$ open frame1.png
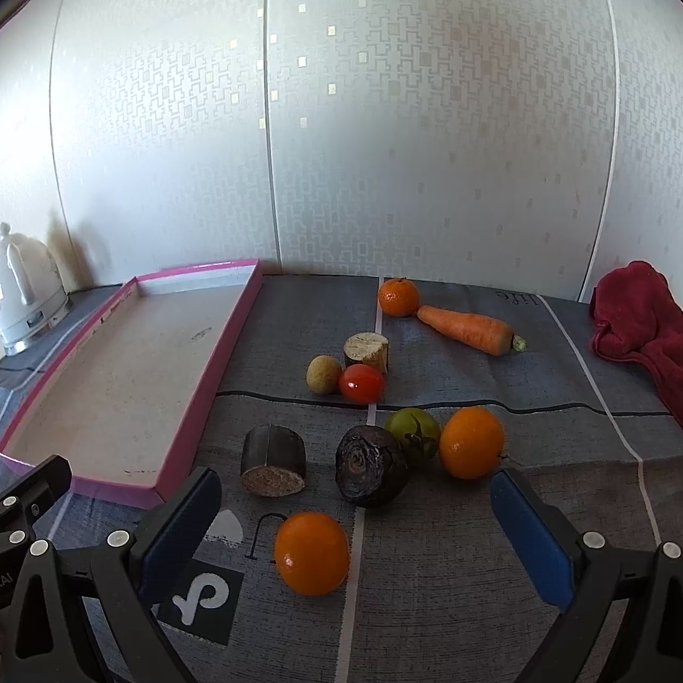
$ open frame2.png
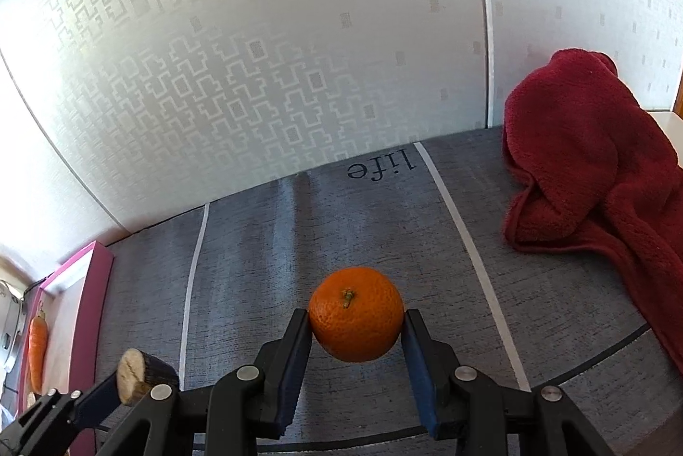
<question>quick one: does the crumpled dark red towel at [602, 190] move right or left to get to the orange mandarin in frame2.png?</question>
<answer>left</answer>
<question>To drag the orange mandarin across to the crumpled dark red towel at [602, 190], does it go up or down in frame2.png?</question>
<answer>up</answer>
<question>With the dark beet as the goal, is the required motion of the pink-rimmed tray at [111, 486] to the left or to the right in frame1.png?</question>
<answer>right</answer>
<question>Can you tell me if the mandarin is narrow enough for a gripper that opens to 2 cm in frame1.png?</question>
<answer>no</answer>
